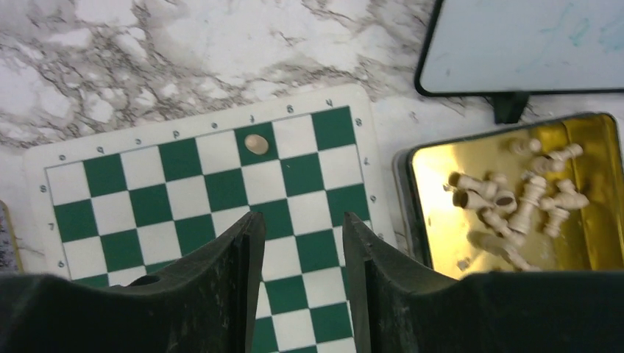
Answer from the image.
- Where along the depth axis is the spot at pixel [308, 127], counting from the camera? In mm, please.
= 303
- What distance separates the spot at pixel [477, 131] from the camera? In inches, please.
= 12.0
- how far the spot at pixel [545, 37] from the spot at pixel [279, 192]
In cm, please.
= 24.8
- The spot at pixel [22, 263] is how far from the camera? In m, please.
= 0.306
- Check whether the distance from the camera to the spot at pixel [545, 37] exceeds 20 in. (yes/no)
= No.
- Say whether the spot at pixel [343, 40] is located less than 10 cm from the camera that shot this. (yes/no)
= No.
